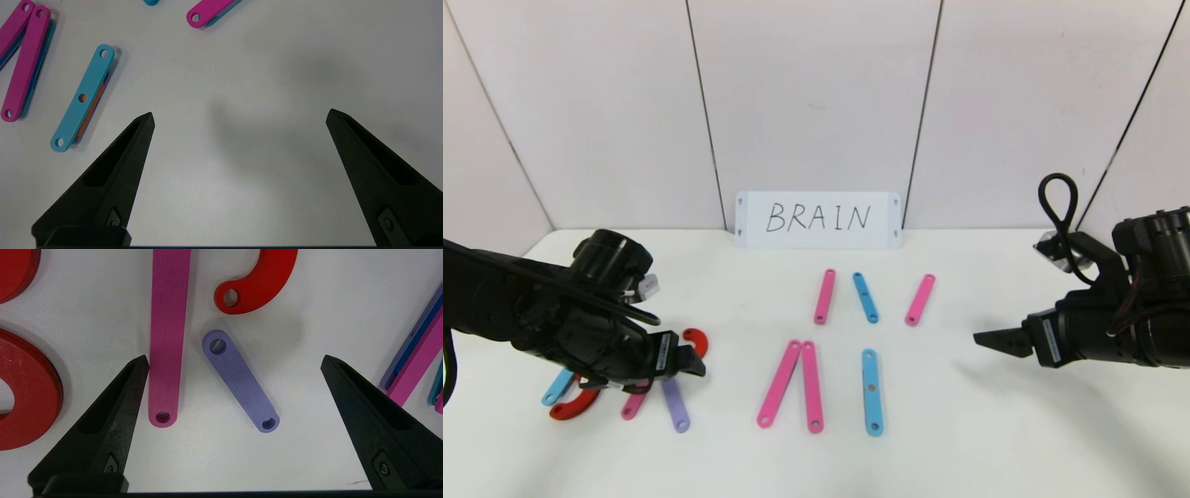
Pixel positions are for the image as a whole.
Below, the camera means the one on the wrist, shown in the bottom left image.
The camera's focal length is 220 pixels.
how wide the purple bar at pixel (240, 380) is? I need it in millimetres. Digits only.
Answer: 18
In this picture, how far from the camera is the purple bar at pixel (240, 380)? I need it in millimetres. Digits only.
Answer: 143
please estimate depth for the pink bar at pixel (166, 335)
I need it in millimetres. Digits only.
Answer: 123
